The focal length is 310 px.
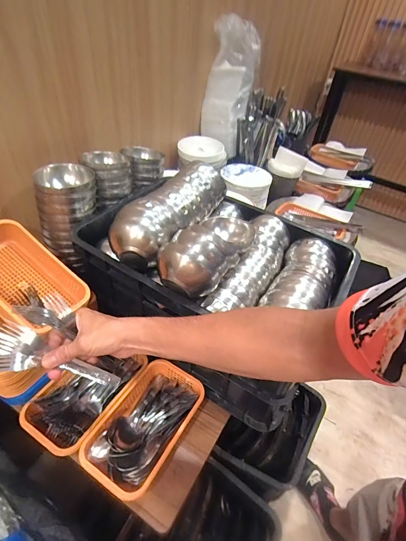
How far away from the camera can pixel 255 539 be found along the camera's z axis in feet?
2.718

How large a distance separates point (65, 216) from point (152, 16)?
60.3 centimetres

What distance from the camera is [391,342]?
255mm

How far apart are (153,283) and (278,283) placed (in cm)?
23.3

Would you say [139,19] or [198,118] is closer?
[139,19]

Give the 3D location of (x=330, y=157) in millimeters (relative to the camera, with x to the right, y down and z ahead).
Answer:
(592, -528, 1454)

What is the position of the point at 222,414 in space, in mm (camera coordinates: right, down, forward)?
(39, 287, 625)

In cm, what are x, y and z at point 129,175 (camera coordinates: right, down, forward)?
(-17.1, -22.0, 72.4)

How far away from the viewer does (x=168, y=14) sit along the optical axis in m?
0.849

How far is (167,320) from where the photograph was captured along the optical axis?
0.437 metres

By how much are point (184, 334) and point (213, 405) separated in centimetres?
29.0

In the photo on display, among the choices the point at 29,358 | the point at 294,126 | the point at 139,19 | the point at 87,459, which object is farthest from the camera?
the point at 294,126

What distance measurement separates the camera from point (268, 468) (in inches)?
37.73

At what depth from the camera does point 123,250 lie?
21.25 inches

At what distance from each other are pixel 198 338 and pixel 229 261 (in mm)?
192

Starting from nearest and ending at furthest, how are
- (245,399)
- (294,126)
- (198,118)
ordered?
(245,399)
(198,118)
(294,126)

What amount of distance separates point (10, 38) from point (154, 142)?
0.489m

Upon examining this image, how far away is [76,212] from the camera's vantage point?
63.9 centimetres

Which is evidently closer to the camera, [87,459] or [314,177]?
[87,459]

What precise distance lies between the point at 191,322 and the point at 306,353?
6.06 inches

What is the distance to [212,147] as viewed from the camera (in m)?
1.134

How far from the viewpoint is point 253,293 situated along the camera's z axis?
58.0 centimetres

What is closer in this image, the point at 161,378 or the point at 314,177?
the point at 161,378
